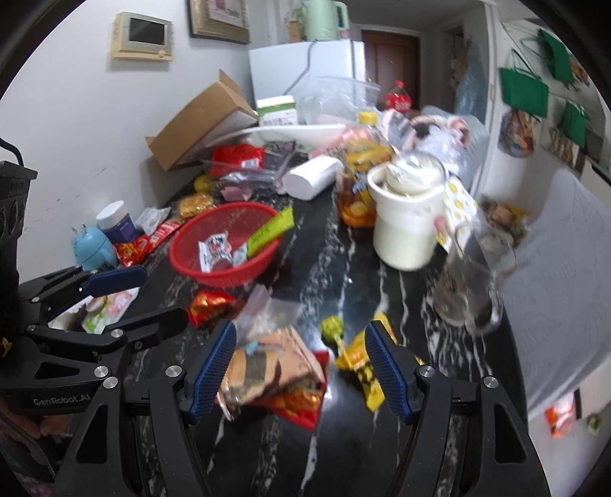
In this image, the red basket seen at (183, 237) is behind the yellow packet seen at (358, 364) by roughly 14.5 cm.
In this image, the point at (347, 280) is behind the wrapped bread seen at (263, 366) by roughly 13.3 cm.
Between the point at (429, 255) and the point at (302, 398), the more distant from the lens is the point at (429, 255).
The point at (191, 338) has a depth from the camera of 27.2 cm.
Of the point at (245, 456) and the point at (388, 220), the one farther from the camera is the point at (388, 220).
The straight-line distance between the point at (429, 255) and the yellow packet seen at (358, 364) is 19.8 cm.
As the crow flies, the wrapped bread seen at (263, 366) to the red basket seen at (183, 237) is 26.1 cm.
